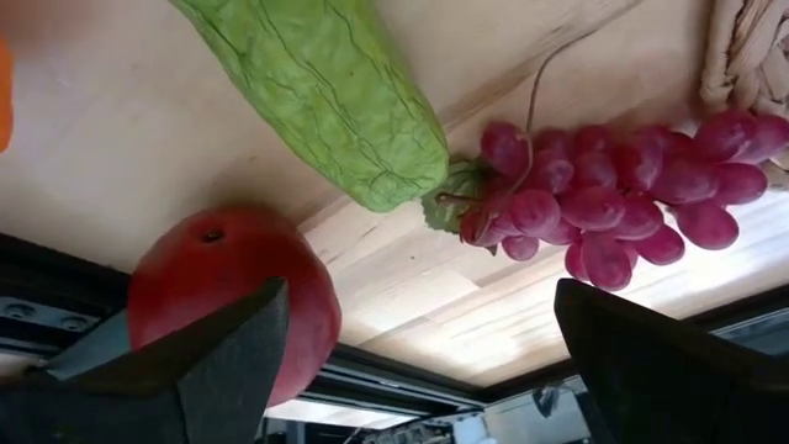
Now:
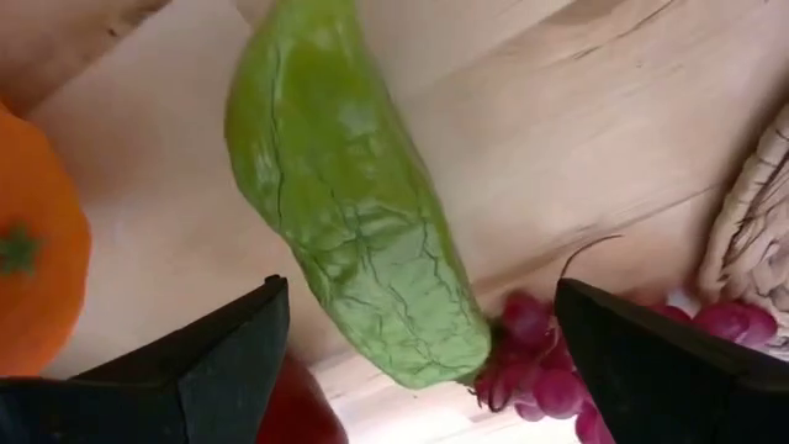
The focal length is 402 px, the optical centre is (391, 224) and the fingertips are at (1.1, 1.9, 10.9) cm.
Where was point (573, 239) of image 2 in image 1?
[547, 46]
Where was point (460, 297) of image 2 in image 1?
[393, 81]
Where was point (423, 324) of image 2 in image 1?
[360, 117]
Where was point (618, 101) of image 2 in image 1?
out of view
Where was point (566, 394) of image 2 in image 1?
[539, 208]
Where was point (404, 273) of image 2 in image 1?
[315, 41]
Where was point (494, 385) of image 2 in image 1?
[477, 221]
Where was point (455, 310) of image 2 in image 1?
[390, 96]
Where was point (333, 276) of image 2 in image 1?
[241, 50]
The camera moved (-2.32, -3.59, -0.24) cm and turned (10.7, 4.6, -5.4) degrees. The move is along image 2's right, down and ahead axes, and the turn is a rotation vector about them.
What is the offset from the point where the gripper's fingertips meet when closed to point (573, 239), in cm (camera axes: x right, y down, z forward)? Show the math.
In image 1: (547, 46)
Lens distortion: small
Corrected for the turn = (547, 46) rotated by (-10.7, -4.6, 5.4) degrees = (514, 146)
Shift in y = 146 - 239 = -93 px
Pixels from centre = 146 - 224 = -78 px
Depth = (focal length * move down - pixels from centre * move ahead) / shift = (402 * (-3.59) - (-78) * (-0.24)) / (-93) = (-1443.18 - 18.72) / (-93) = -1461.9 / (-93) = 15.7 cm
Right of the camera = (x - centre x) * depth / focal length = (573 - 391) * 15.7 / 402 = 7.1 cm
Down from the camera = (y - centre y) * depth / focal length = (239 - 224) * 15.7 / 402 = 0.6 cm
Offset = (right, down, depth) - fingertips = (7.1, 0.6, 15.7) - (1.1, 1.9, 10.9) = (6.0, -1.3, 4.8) cm
Would closing now pinch that exact spot? no
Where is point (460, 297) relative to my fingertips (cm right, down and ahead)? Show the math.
In image 1: (393, 81)
Lens distortion: small
Corrected for the turn = (393, 81) rotated by (-10.7, -4.6, 5.4) degrees = (371, 160)
Shift in y = 160 - 297 = -137 px
Pixels from centre = 160 - 224 = -64 px
Depth = (focal length * move down - pixels from centre * move ahead) / shift = (402 * (-3.59) - (-64) * (-0.24)) / (-137) = (-1443.18 - 15.36) / (-137) = -1458.54 / (-137) = 10.6 cm
Right of the camera = (x - centre x) * depth / focal length = (460 - 391) * 10.6 / 402 = 1.8 cm
Down from the camera = (y - centre y) * depth / focal length = (297 - 224) * 10.6 / 402 = 1.9 cm
Offset = (right, down, depth) - fingertips = (1.8, 1.9, 10.6) - (1.1, 1.9, 10.9) = (0.7, 0.0, -0.3) cm
Would closing now pinch that exact spot? yes
